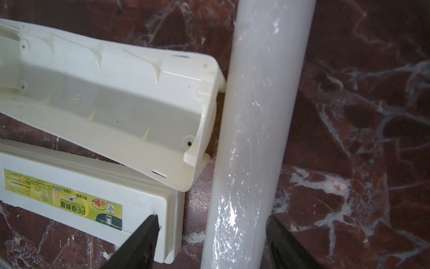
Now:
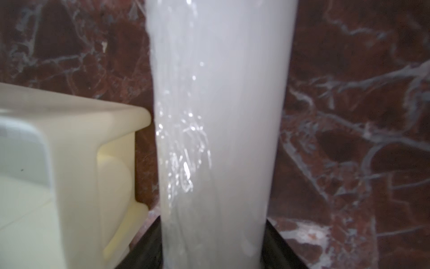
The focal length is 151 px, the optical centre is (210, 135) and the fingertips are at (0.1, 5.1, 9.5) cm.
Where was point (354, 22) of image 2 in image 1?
[372, 36]
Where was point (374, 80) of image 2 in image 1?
[385, 72]
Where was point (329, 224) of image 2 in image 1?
[350, 177]
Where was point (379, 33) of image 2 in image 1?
[388, 43]
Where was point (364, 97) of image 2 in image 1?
[378, 83]
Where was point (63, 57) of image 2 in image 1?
[172, 45]
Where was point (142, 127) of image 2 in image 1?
[222, 92]
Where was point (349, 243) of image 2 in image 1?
[366, 195]
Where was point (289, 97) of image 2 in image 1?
[326, 80]
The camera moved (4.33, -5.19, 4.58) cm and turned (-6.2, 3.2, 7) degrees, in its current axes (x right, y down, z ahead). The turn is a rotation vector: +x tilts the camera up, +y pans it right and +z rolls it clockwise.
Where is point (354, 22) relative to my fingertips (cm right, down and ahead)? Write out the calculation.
Same point in image 1: (372, 36)
Lens distortion: small, but non-square pixels can throw off triangulation
Depth by eye ≈ 7.7 cm
Right of the camera ≈ 7.4 cm
Down from the camera ≈ -5.4 cm
From the fingertips = (right, down, depth) - fingertips = (7.4, -5.4, 7.7) - (0.1, 5.1, 9.5) = (7.3, -10.5, -1.8) cm
Between the fingers? no
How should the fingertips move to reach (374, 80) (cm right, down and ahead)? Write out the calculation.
Same point in image 1: (385, 72)
Lens distortion: small
Corrected for the turn = (385, 72) rotated by (6.2, -3.2, -7) degrees = (366, 36)
Shift in y = 36 - 80 = -44 px
Pixels from centre = 36 - 135 = -99 px
Depth = (focal length × move down - pixels from centre × move ahead) / shift = (151 × (-5.19) - (-99) × 4.58) / (-44) = (-783.69 - (-453.42)) / (-44) = -330.27 / (-44) = 7.5 cm
Right of the camera = (x - centre x) × depth / focal length = (374 - 210) × 7.5 / 151 = 8.1 cm
Down from the camera = (y - centre y) × depth / focal length = (80 - 135) × 7.5 / 151 = -2.7 cm
From the fingertips = (right, down, depth) - fingertips = (8.1, -2.7, 7.5) - (0.1, 5.1, 9.5) = (8.0, -7.8, -2.0) cm
Between the fingers? no
